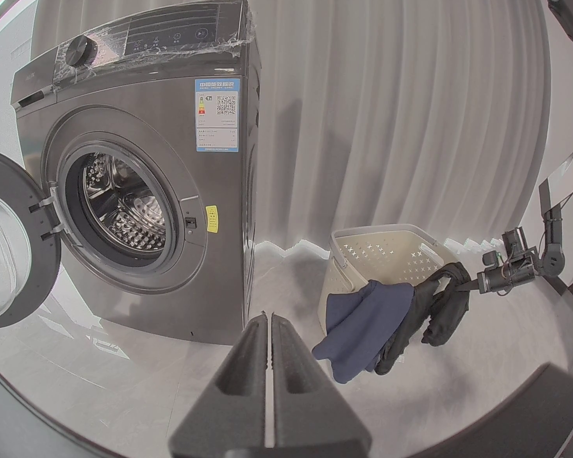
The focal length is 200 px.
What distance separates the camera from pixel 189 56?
19.7cm

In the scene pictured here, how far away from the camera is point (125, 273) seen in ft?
1.365

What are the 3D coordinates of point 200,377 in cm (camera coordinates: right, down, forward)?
(-23.5, 43.5, 48.2)

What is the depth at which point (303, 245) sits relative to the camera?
3.650 feet

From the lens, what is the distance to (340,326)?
1.502ft

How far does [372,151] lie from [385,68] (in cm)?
36.3

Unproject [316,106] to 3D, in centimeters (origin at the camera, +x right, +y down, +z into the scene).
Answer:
(13.2, -48.9, 73.2)

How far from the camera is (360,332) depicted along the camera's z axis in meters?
0.433

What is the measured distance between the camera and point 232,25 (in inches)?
7.15

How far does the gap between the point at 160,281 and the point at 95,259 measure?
198 millimetres

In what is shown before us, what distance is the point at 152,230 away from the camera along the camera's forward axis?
1.879 ft

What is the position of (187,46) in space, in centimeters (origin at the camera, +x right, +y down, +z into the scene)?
(-12.7, -24.2, 18.6)

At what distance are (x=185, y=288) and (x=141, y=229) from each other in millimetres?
297

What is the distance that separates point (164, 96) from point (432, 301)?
29.18 inches

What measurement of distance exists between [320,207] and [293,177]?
0.750 ft

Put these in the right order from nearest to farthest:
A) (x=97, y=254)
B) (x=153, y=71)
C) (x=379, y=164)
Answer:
(x=153, y=71)
(x=97, y=254)
(x=379, y=164)

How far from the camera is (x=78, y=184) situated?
1.091 ft

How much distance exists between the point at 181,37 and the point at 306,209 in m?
0.884

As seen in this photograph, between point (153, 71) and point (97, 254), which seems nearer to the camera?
point (153, 71)

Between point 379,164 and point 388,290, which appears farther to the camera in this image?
point 379,164

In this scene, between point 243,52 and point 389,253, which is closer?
point 243,52

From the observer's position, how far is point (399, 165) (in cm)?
87.8

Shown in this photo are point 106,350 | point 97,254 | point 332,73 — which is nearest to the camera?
point 97,254
